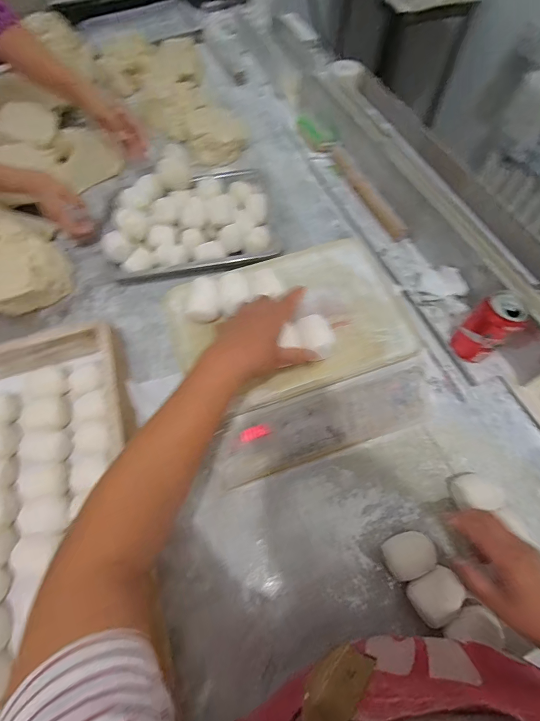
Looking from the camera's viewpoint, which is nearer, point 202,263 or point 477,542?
point 477,542

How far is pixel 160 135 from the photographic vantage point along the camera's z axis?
898mm

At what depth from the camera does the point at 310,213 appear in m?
0.759

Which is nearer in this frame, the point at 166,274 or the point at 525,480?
the point at 525,480

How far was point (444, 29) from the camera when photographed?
3.949 feet

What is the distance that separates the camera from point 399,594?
44.2 centimetres

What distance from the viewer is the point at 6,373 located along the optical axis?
62.2 cm

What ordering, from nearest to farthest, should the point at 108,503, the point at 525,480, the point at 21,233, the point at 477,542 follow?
the point at 108,503, the point at 477,542, the point at 525,480, the point at 21,233

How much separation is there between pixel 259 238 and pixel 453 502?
0.558 metres

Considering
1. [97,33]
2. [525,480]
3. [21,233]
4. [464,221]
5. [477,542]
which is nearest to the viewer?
[477,542]

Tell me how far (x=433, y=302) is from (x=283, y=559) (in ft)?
1.583

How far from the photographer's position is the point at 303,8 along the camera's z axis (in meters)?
1.724

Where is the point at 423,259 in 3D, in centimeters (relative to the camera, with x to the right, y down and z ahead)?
(29.5, -19.4, 67.7)

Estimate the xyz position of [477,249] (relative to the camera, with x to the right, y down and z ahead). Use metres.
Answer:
(0.340, -0.181, 0.579)

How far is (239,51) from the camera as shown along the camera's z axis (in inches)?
42.97

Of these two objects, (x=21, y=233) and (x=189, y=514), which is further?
(x=21, y=233)

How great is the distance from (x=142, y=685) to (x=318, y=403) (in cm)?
34.5

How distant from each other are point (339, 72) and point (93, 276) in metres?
0.753

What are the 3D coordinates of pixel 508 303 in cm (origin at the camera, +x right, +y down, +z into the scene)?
(33.9, -8.0, 50.2)

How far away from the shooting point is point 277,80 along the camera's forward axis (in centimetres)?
100.4

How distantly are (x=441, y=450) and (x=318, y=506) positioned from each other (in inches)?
7.94

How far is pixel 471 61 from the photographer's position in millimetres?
1253

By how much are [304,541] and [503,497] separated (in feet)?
0.934
